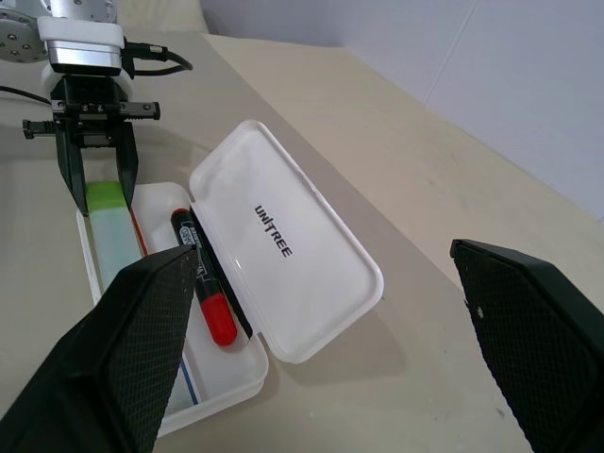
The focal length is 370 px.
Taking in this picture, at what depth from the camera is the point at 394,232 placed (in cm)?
41.0

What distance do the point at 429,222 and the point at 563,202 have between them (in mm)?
321

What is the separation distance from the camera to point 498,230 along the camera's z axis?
1.564 feet

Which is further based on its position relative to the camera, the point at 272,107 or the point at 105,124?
the point at 272,107

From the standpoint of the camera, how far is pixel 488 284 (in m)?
0.084

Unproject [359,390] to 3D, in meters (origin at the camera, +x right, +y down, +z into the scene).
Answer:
(0.042, 0.116, 0.256)

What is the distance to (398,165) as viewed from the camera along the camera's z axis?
533 mm

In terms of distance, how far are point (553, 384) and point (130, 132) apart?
32.2 centimetres

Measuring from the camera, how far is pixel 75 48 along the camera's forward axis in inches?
9.25

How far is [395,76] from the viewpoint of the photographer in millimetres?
811

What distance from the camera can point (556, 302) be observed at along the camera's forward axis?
0.212 feet

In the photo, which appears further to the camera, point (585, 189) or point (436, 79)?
point (436, 79)

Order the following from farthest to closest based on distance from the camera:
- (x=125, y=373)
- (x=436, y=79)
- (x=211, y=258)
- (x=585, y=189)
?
(x=436, y=79) > (x=585, y=189) > (x=211, y=258) > (x=125, y=373)

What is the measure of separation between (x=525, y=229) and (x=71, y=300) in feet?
1.726

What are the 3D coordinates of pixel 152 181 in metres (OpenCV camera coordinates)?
(-0.141, -0.041, 0.357)

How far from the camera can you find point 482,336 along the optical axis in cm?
8.6

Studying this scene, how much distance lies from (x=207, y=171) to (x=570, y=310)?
302 millimetres

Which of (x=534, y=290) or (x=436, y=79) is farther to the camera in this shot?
(x=436, y=79)

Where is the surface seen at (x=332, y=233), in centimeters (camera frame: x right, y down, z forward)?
(2.4, 0.6, 25.3)

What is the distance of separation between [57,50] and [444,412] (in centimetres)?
35.8

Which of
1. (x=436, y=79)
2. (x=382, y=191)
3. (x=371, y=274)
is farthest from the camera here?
(x=436, y=79)

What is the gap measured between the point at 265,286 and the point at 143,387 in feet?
0.654

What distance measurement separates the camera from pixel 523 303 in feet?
0.234
